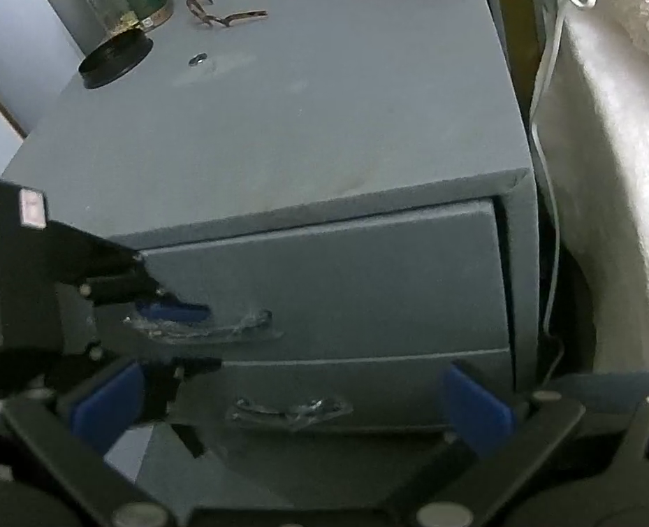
[request] What's the distance to the surface at (574,51) from the camera position?
[reply] 12.6 inches
[request] Is the surface at (179,163) less than 6 inches out from the lens?
[reply] no
[request] Measure the straight-line distance from the surface at (572,108) to the surface at (179,163).
[reply] 11.6 inches
[request] Is the surface at (354,307) more distant from the camera than 30 inches?
[reply] no
[request] Looking at this photo, what's the depth of the surface at (249,346)?
[reply] 16.9 inches
[request] Give me the depth of the surface at (572,108).
[reply] 13.8 inches
[request] Estimate depth: the surface at (246,386).
[reply] 19.9 inches
[request] how far away is the surface at (539,20) from the camera in this shot
[reply] 15.1 inches
